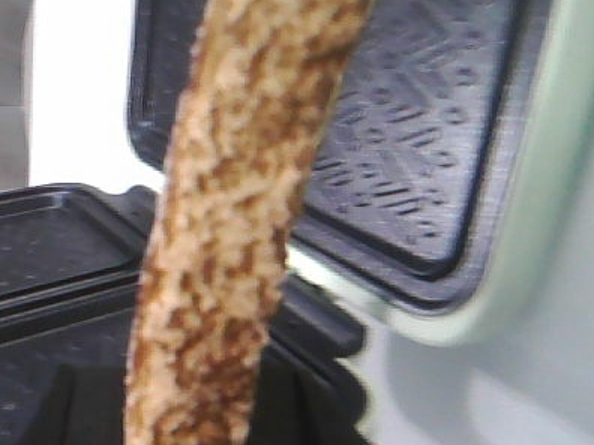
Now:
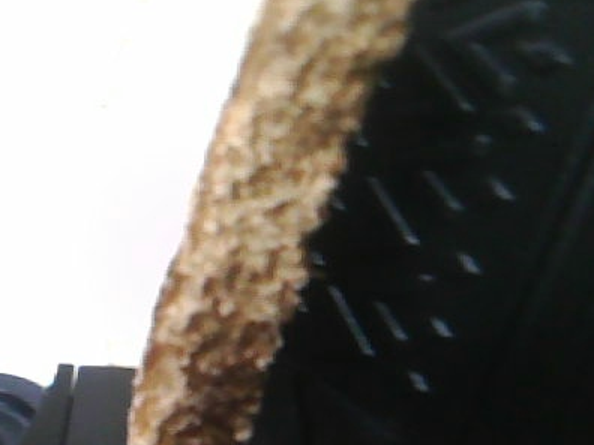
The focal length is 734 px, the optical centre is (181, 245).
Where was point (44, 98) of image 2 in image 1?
[86, 55]
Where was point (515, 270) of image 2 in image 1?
hidden
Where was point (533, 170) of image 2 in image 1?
hidden
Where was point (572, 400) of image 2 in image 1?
hidden
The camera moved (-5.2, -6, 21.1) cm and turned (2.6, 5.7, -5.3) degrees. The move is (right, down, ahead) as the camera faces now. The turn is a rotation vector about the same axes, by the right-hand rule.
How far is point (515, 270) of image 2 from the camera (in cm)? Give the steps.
Same point in image 1: hidden, so can't triangulate
Depth by eye ≈ 12.2 cm
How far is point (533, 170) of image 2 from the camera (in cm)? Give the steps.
Same point in image 1: hidden, so can't triangulate
Depth by eye ≈ 12.1 cm
